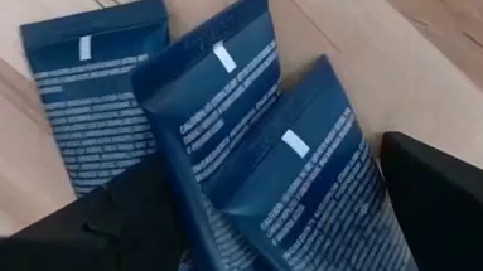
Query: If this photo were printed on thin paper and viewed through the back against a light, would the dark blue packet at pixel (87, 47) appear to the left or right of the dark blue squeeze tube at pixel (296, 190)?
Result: Right.
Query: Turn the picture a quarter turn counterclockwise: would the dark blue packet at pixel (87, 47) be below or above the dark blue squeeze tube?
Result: Below.
